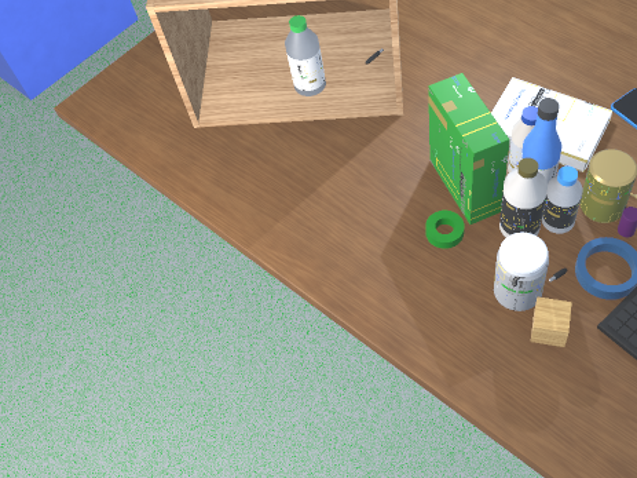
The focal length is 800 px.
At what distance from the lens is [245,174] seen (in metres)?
1.443

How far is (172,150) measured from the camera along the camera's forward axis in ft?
4.903

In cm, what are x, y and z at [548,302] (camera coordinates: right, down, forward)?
(34.4, 9.5, 117.3)

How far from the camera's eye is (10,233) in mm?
2318

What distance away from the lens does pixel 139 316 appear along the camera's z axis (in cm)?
211.7

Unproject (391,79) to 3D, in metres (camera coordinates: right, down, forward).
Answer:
(0.140, -0.304, 1.507)

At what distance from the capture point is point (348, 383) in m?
1.937

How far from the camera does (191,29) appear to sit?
1.495 m

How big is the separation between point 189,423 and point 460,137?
108.8 cm

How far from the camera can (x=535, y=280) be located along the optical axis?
1145 millimetres

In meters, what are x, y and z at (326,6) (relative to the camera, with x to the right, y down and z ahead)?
(0.018, -0.486, 1.655)

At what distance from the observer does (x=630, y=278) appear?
3.950 ft

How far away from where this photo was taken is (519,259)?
3.739ft
